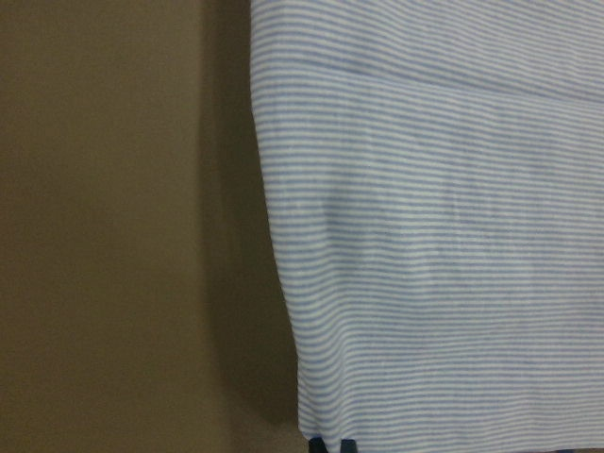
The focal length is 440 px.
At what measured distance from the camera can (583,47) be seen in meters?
0.189

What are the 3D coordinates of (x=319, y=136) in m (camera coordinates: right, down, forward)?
(0.006, -0.031, 0.145)

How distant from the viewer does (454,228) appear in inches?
6.74

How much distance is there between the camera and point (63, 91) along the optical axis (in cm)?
13.9

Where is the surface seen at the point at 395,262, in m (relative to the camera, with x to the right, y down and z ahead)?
(0.034, 0.012, 0.160)

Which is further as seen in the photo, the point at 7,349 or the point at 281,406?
the point at 281,406

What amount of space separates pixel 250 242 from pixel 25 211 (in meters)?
0.072

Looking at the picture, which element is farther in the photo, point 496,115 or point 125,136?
point 496,115

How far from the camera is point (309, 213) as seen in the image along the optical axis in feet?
0.472

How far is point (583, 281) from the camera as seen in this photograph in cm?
19.1

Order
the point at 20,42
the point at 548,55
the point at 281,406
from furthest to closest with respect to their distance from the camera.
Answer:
the point at 548,55 → the point at 281,406 → the point at 20,42

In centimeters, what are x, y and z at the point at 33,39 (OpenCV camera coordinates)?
(-8.4, -5.9, 13.6)

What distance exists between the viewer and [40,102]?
137 mm

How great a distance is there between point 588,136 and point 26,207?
22.0cm

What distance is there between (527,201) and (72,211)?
0.173 meters

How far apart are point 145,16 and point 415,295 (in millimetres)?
135

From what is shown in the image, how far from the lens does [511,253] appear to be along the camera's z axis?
0.180m

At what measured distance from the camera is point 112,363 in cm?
14.6

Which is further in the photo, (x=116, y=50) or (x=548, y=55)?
(x=548, y=55)

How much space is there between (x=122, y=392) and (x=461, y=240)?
13.5cm

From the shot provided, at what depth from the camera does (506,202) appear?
17.9cm

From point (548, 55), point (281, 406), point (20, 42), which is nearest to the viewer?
point (20, 42)
